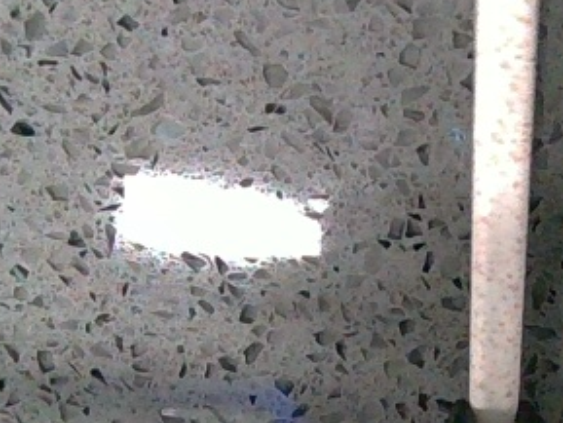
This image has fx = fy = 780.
The distance from the camera to the point at <449, 141> is 9.4 centimetres.
Measured from the camera, the point at <273, 307> is 10.4 centimetres away.
A straight line from the point at <449, 141> to the point at <273, 307> would be 3.2 centimetres long.
A string stretched from the point at <16, 149> to the point at <367, 273> would measure 4.7 centimetres.
From the lens, the point at <419, 275> is about 9.9 centimetres away.
The camera is separated from the point at <550, 384> by 9.9 centimetres.
Along the camera's viewing axis, the point at <16, 149> is 10.5 centimetres out.
The distance separating the point at <152, 213> and the point at <550, 384> is roughly 5.7 centimetres.
